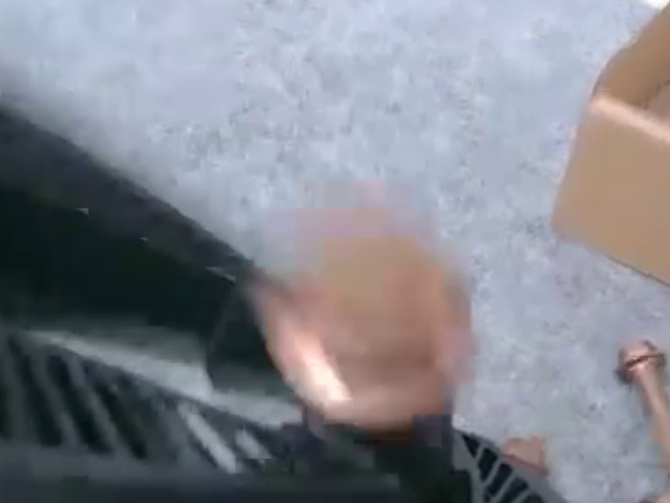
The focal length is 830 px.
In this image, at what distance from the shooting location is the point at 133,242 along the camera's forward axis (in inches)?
4.50

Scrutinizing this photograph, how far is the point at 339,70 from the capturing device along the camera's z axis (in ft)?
1.421

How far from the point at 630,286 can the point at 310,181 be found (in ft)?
0.483

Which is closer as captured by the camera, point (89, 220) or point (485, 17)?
point (89, 220)

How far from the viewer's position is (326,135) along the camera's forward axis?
397 mm

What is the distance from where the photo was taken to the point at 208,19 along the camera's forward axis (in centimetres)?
45.6

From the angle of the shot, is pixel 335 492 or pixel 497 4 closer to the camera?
pixel 335 492

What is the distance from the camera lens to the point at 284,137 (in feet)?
1.292

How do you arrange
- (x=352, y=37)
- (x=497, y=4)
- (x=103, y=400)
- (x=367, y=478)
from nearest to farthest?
1. (x=103, y=400)
2. (x=367, y=478)
3. (x=352, y=37)
4. (x=497, y=4)

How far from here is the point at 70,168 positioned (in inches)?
4.77

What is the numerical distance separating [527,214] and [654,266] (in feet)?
0.201

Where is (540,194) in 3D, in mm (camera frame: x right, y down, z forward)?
(95, -27, 378)

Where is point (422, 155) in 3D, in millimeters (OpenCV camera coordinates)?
(41, -45, 392)

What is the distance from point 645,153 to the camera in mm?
311

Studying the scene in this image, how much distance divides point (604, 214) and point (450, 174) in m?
0.077

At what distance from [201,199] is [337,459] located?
263 mm

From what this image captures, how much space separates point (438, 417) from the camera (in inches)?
4.46

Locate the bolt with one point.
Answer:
[367,317]
